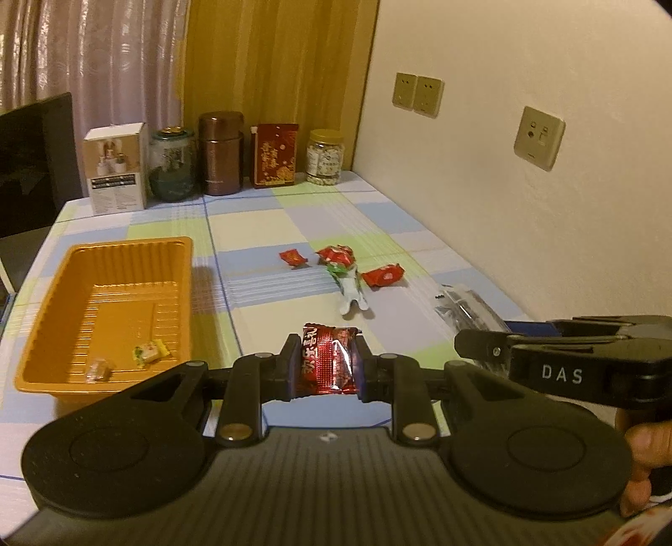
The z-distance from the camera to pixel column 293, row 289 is 19in.
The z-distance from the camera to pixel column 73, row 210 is 23in.
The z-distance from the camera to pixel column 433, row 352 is 16in.
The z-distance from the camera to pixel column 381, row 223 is 28in.
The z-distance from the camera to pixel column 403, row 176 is 30in.
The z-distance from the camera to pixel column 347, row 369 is 6in.
